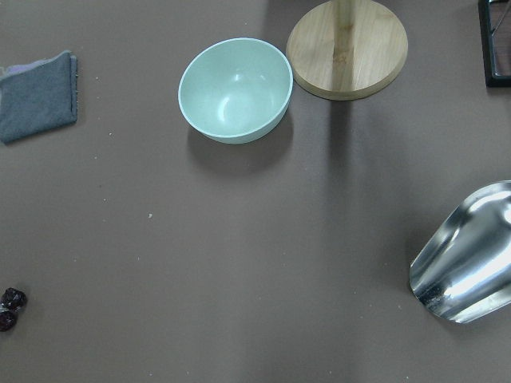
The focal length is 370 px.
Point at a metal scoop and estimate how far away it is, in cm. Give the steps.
Location: (460, 273)
Edge pixels: (460, 204), (460, 322)
Apparent span = 322 - 204 = 118 px
Real span ~ 10.8 cm
Distance from the camera = focal length * real span / apparent span = 370 * 10.8 / 118 = 33.9 cm
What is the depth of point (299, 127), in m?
0.45
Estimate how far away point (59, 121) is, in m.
0.52
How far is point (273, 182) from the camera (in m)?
0.43
